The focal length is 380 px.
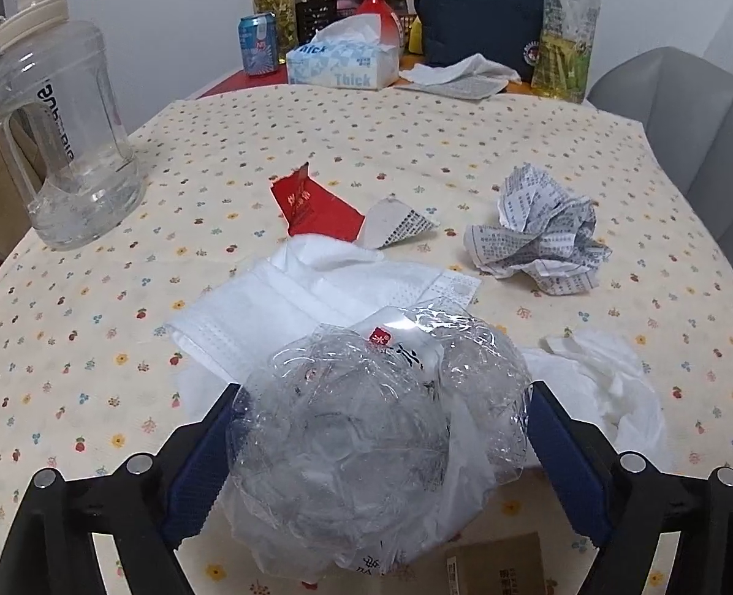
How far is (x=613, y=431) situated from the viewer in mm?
107

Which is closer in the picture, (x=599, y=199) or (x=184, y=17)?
(x=599, y=199)

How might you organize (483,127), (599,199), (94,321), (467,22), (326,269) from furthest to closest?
1. (467,22)
2. (483,127)
3. (599,199)
4. (94,321)
5. (326,269)

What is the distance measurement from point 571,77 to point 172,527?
0.610m

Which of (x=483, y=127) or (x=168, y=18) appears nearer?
(x=483, y=127)

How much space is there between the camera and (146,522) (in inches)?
2.06

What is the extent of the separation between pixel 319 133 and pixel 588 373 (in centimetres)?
32.2

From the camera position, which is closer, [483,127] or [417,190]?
[417,190]

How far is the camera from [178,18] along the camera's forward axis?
722mm

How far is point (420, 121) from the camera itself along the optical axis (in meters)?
0.363

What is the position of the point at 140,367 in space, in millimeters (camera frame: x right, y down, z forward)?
(-119, 38, 171)

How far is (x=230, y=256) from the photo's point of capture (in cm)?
22.6

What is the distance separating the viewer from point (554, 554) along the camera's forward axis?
0.348 feet

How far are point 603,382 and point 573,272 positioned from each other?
70 mm

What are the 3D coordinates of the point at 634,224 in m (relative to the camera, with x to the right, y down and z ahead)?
(0.213, -0.057, 0.242)

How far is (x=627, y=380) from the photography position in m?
0.120

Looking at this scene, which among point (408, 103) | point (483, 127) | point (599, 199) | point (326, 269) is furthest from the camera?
point (408, 103)

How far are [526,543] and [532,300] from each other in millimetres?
135

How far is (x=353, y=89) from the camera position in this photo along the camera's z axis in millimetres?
442

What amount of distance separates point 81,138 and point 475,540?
35.0cm

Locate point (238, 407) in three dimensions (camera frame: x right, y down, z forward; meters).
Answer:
(-0.037, 0.032, 0.101)

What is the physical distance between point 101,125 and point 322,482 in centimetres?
30.3

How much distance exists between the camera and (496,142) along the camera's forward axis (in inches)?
13.04
